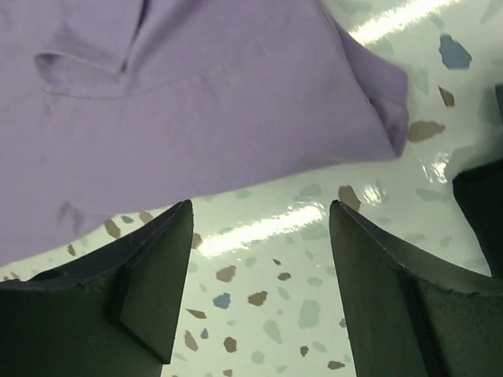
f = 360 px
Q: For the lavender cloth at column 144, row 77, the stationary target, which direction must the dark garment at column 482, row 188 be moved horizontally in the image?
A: left
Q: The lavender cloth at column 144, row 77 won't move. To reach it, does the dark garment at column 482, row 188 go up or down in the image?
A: up
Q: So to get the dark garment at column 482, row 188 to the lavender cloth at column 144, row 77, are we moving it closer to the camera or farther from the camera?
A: farther
